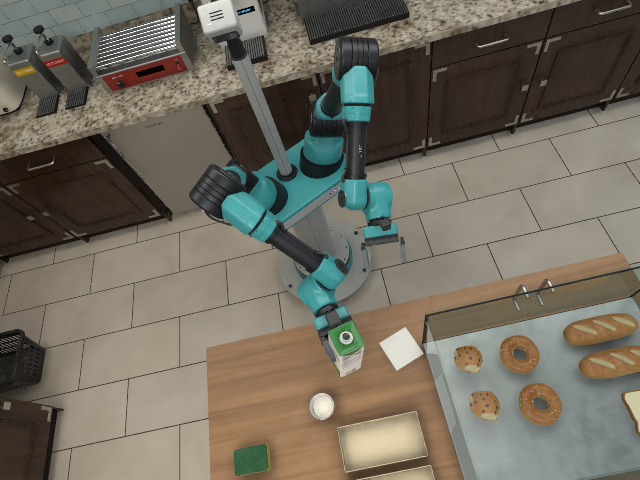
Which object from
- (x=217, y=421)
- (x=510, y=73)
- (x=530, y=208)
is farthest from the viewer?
(x=530, y=208)

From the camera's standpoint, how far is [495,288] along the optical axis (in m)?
1.273

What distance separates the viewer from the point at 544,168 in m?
2.465

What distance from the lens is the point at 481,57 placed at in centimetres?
205.2

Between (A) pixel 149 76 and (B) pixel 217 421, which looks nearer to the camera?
(B) pixel 217 421

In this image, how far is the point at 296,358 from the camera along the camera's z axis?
1283mm

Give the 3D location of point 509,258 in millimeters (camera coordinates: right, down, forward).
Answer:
(1018, 99, 2243)

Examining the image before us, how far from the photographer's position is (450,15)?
6.260ft

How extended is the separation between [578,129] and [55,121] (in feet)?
9.621

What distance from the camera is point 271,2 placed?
2.218 metres

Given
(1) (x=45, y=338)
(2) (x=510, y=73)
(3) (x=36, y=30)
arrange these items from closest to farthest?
(3) (x=36, y=30) < (2) (x=510, y=73) < (1) (x=45, y=338)

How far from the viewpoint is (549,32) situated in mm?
1995

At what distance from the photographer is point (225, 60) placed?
2053 millimetres

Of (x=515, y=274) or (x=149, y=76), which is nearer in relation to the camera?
(x=149, y=76)

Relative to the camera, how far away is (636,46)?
85.07 inches

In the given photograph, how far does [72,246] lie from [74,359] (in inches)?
32.02

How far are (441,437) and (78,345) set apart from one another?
2.220 m

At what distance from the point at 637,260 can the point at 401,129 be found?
138.6cm

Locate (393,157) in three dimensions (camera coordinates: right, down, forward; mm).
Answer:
(472, -530, 2681)

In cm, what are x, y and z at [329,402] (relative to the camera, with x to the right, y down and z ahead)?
(2.7, 46.0, 118.2)

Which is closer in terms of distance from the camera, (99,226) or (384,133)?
(384,133)

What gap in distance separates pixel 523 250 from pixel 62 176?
8.258 ft

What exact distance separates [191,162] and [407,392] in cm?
178.0
